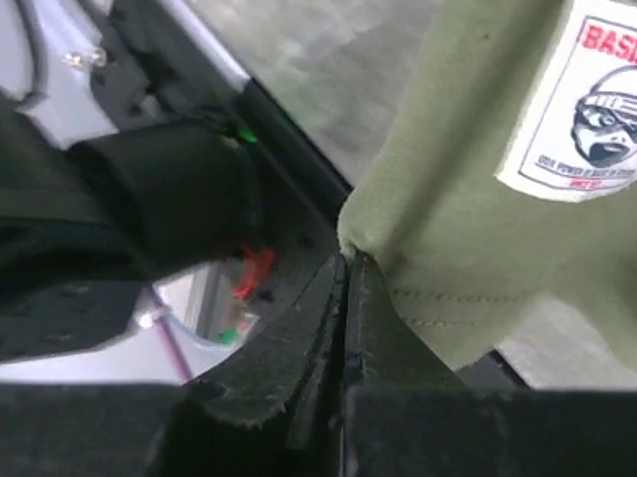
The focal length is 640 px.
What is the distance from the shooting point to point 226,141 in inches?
10.40

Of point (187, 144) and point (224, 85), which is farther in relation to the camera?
point (224, 85)

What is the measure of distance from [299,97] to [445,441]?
233 millimetres

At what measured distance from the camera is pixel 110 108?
32.5 cm

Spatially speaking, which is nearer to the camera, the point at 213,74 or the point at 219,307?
the point at 213,74

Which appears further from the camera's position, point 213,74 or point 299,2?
point 213,74

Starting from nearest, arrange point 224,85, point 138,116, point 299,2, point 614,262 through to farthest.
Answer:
1. point 614,262
2. point 299,2
3. point 224,85
4. point 138,116

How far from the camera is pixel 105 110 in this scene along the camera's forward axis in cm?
32.9

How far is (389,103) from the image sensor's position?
22.7cm

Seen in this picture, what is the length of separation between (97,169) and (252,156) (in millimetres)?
61

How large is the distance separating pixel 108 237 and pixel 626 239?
0.15 metres

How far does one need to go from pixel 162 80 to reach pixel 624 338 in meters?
0.22

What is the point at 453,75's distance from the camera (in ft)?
0.44

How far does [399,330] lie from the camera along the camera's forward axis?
0.327 feet

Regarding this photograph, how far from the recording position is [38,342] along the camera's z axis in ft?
0.67

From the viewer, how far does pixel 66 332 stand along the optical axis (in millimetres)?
211

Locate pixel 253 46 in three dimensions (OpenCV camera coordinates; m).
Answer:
(-0.026, -0.079, 0.263)

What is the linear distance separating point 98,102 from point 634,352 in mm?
271

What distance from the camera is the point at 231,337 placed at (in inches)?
12.93

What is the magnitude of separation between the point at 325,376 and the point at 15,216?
0.12 metres

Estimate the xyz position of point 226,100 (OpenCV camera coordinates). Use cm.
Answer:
(-3.9, -5.9, 27.4)

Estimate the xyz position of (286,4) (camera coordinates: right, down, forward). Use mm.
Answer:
(-12, -91, 244)

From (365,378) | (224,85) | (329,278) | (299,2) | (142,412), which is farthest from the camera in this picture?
(224,85)
